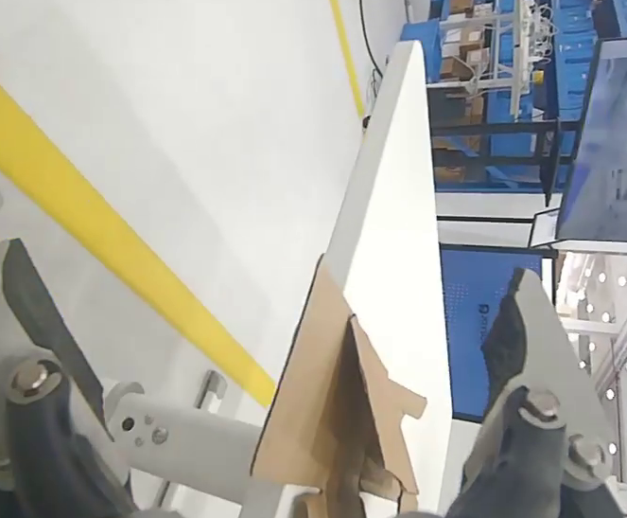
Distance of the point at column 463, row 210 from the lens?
approx. 12.4 feet

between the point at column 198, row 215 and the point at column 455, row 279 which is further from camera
the point at column 455, row 279

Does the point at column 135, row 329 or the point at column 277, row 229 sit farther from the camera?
the point at column 277, row 229

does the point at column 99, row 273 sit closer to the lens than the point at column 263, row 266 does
yes

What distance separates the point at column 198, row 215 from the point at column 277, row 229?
approx. 1.5 feet

